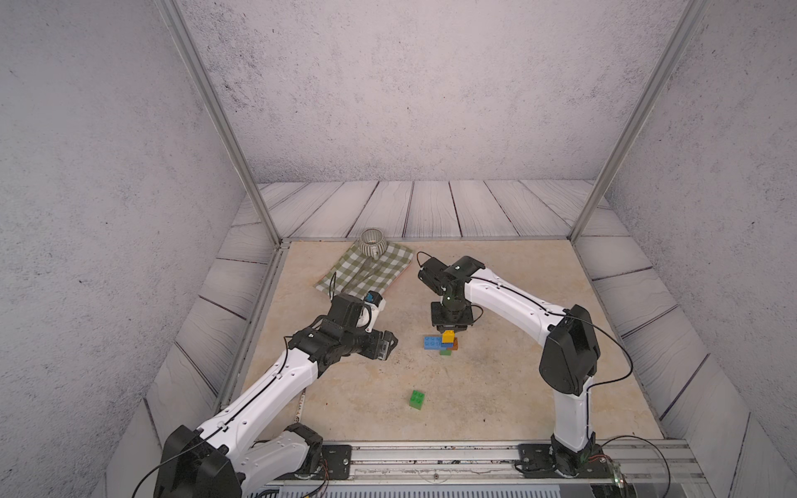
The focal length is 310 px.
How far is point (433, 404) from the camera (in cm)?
83.7
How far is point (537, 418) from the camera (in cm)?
81.4
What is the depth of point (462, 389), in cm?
86.3
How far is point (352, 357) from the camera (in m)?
0.702
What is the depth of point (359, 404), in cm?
83.8
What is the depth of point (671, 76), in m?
0.803
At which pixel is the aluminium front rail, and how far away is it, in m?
(392, 466), 0.751 m
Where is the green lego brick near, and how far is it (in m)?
(416, 399), 0.812 m
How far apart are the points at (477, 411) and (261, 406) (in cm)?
56.9
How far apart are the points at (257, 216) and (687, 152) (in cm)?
128.4
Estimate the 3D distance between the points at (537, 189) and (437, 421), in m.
0.829
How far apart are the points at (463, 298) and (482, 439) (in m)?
0.406
